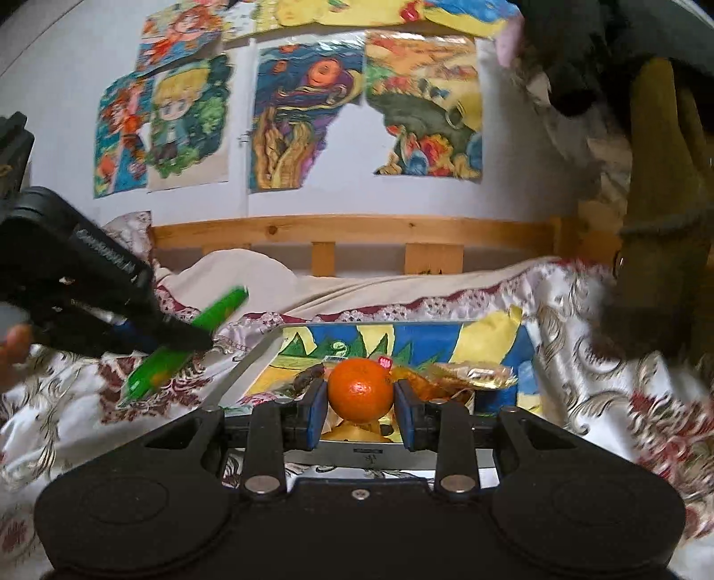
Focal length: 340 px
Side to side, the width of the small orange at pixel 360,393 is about 26 mm.
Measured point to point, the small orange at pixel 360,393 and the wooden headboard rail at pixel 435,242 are 548 mm apart.
